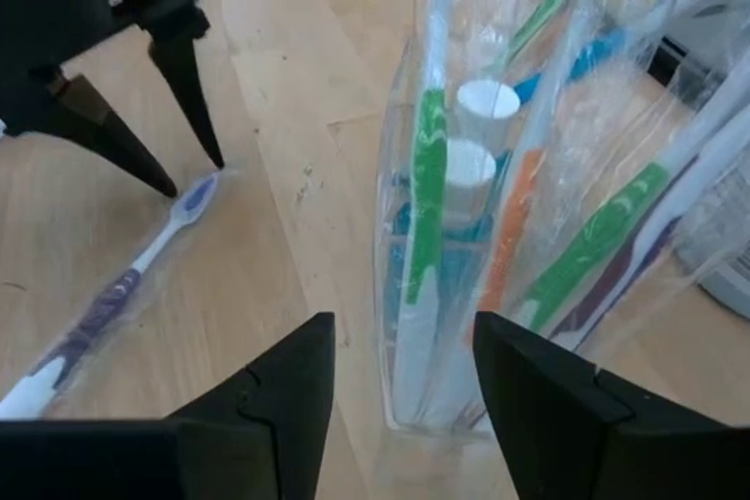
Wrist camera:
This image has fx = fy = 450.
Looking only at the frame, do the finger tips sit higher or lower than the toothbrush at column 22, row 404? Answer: higher
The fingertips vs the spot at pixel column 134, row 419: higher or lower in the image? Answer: higher
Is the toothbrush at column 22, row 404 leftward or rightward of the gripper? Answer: left
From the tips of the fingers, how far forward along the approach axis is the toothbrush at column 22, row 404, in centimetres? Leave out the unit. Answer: 5.1
